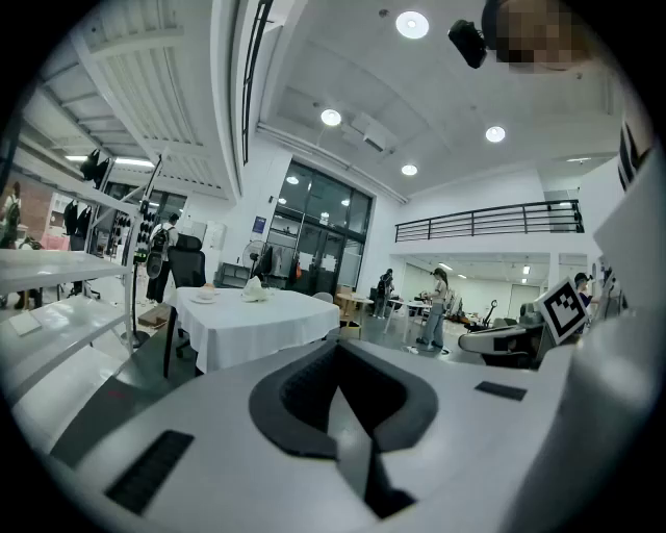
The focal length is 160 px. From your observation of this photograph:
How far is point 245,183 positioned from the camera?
3.696 meters

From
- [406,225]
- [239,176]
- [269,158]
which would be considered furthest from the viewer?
[406,225]

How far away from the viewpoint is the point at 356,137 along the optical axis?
3814mm

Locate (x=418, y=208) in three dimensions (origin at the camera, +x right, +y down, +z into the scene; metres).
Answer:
(3.292, -2.202, 5.380)

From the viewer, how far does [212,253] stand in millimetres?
3109

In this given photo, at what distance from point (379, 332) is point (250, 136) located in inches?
231.96

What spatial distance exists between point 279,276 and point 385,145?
476.1 cm

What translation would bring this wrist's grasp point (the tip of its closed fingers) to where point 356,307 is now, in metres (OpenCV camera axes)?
(0.771, 1.312, 4.930)

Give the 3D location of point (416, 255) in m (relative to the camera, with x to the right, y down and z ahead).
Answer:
(3.073, -0.389, 5.343)

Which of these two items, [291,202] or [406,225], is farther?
[406,225]

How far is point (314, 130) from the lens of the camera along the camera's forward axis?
4083 millimetres

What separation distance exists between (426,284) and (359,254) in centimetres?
385.1

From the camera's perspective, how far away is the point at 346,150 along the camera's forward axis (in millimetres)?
4579

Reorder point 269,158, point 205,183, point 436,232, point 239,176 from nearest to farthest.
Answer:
point 239,176 → point 205,183 → point 269,158 → point 436,232

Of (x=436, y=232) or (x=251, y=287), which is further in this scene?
(x=436, y=232)

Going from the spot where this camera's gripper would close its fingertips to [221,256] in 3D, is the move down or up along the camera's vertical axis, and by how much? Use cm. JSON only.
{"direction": "up", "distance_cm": 29.4}

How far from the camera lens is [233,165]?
2.269m

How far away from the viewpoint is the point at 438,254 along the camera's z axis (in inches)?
179.49

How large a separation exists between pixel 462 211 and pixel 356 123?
13.312 feet

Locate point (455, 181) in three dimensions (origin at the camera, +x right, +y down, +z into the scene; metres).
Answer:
(4.116, -2.847, 4.111)

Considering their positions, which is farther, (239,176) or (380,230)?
(380,230)

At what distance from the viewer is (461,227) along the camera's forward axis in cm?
388.0

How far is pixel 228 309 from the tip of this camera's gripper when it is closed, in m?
0.809

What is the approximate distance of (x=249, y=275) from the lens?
11.747 feet

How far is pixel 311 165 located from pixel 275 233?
2624 millimetres

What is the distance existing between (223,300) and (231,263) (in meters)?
3.293

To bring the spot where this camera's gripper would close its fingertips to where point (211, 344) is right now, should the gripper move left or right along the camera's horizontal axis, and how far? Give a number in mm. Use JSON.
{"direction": "left", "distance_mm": 453}
